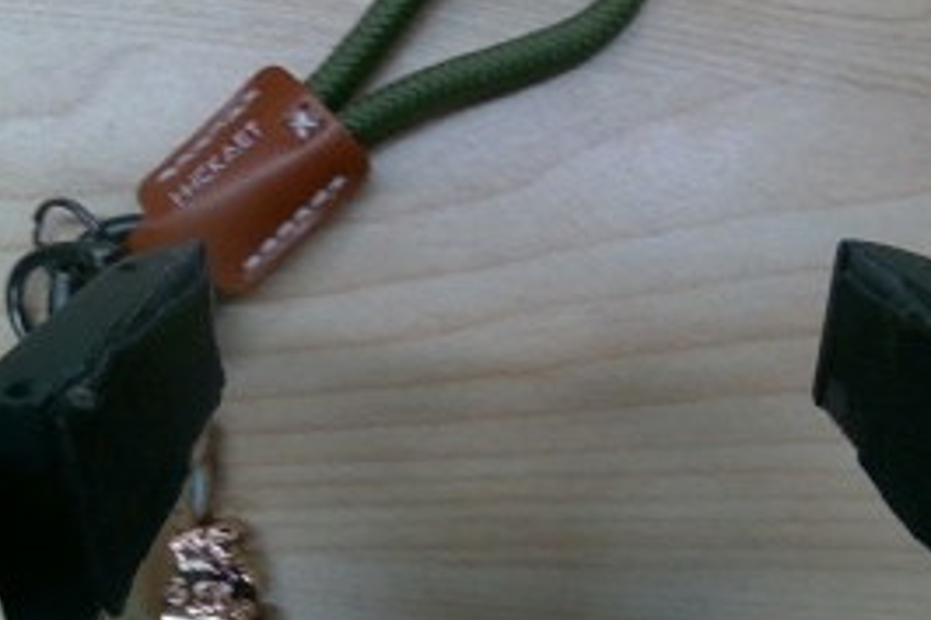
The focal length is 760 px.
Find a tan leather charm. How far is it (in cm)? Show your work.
Location: (271, 166)
Endpoints: (190, 137), (292, 247)
Size in pixels = √((292 − 190)² + (247 − 137)²) = 150 px
Physical size ≈ 2.5 cm
Distance from the camera = focal length × physical size ÷ size in pixels = 760 × 2.5 ÷ 150 = 12.7 cm
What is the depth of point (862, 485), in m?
0.132
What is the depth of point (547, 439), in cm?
13.0
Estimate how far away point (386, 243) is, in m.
0.132
